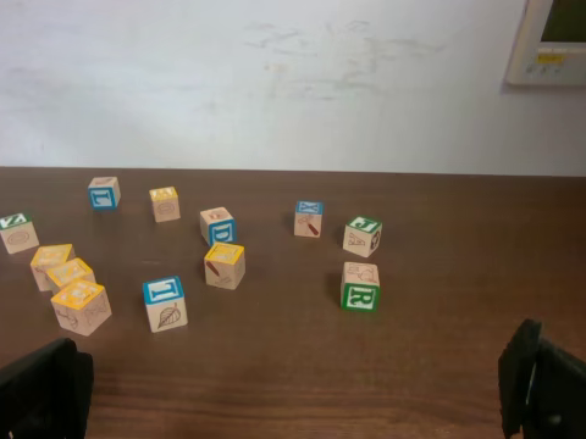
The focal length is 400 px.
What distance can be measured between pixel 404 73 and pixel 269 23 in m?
0.202

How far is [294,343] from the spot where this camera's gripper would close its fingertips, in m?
0.235

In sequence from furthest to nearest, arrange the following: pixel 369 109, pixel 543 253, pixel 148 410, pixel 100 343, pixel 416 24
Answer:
pixel 369 109, pixel 416 24, pixel 543 253, pixel 100 343, pixel 148 410

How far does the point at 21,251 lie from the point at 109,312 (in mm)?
163

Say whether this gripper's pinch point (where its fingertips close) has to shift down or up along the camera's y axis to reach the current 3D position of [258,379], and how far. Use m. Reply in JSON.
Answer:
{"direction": "down", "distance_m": 0.083}

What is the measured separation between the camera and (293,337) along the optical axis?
0.327 metres

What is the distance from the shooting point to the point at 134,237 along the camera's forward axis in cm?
44.5

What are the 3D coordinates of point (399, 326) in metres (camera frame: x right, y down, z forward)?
(0.091, 0.092, 0.343)

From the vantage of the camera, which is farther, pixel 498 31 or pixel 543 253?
pixel 498 31

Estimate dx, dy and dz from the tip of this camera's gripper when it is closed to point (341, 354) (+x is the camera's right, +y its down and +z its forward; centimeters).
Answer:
(4.2, 7.1, 21.8)

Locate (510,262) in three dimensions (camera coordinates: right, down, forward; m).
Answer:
(0.234, 0.047, 0.436)

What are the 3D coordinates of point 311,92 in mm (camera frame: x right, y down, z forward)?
(27, -184, 572)

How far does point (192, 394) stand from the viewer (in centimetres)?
27.5

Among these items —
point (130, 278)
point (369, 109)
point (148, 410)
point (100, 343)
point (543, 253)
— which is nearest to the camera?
point (148, 410)

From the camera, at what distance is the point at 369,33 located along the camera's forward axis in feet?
1.758

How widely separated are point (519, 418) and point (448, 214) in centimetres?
46.9

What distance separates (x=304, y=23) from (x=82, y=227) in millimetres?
385

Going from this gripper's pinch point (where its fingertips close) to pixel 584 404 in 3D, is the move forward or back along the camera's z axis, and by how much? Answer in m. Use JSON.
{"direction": "back", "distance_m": 0.024}

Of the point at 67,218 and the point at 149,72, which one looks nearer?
the point at 67,218

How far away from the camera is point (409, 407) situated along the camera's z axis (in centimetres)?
27.6

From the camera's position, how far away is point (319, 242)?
1.490 feet

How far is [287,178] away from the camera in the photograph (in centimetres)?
60.3

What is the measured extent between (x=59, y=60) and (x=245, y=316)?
45.7 centimetres

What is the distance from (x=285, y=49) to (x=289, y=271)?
12.49 inches

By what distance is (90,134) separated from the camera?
0.587 metres

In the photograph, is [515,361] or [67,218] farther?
[67,218]

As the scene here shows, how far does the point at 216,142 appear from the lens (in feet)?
1.981
